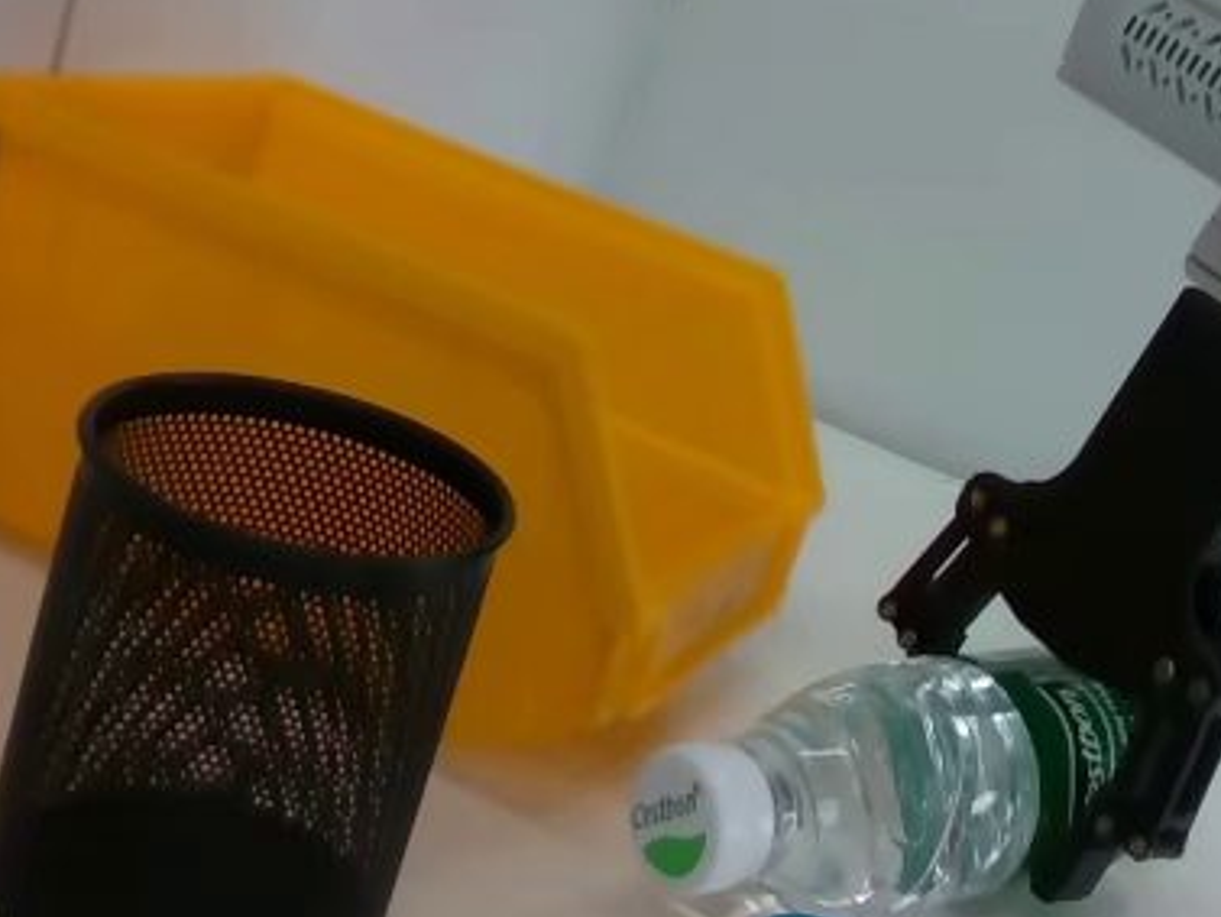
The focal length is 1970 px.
(1) If the bottle seen at column 905, row 785 tows the white cap seen at column 701, row 818 behind it, which way is the pair heading in the image, left or right?
Solution: Right.
(2) Which word should not go in the gap of 'in real life, the bottle seen at column 905, row 785 is ___ than the white cap seen at column 701, row 818', smaller or bigger?
Solution: Smaller.
(3) Sliding the white cap seen at column 701, row 818 toward the bottle seen at column 905, row 785? Push it right or left, as the camera sees it?
Solution: Right.
(4) If I'm setting the white cap seen at column 701, row 818 down, will it need more room than the bottle seen at column 905, row 785?
Solution: No.
